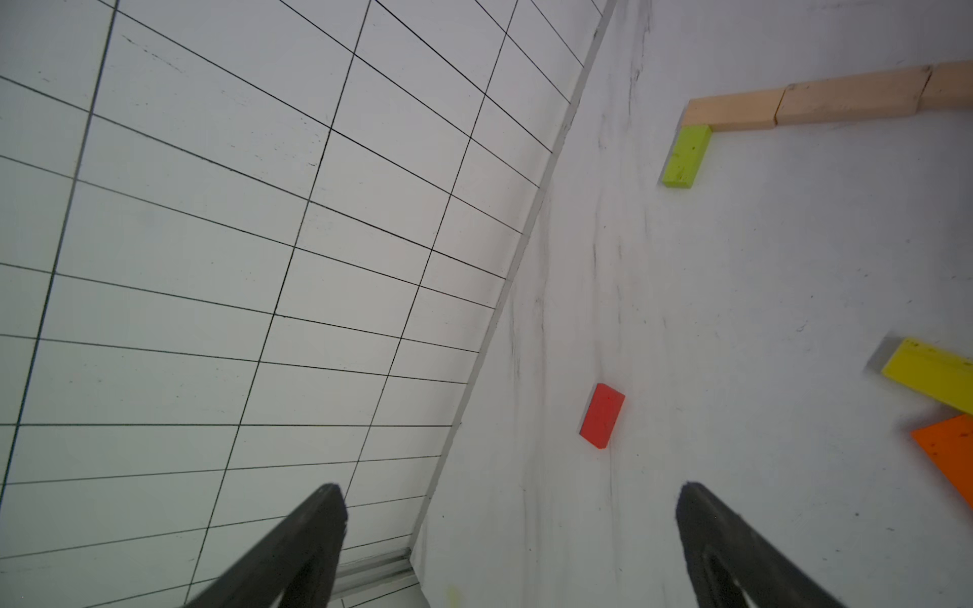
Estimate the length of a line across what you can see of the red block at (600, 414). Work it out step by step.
Actual size ≈ 6.2 cm
Edge pixels: (590, 443), (611, 387)
Size in pixels = √((611 − 590)² + (443 − 387)²) = 60 px
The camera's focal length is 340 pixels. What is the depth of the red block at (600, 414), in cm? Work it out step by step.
Distance from the camera = focal length × actual size ÷ size in pixels = 340 × 6.2 ÷ 60 = 35.1 cm
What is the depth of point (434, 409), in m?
0.56
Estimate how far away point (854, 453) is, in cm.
24.5
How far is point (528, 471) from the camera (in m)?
0.44
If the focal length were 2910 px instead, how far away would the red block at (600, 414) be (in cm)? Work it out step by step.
Distance from the camera = focal length × actual size ÷ size in pixels = 2910 × 6.2 ÷ 60 = 300.7 cm
